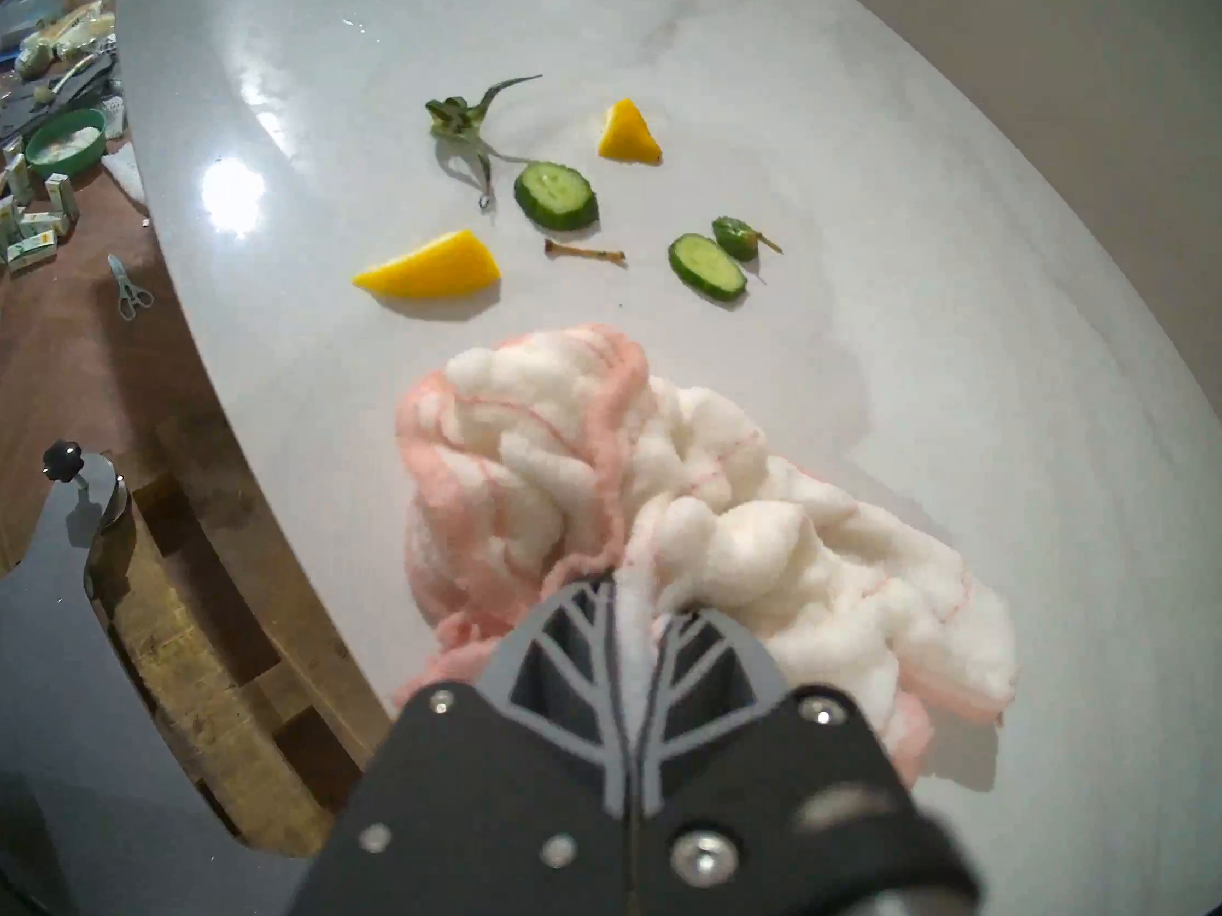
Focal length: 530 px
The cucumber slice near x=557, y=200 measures 2.7 cm across.
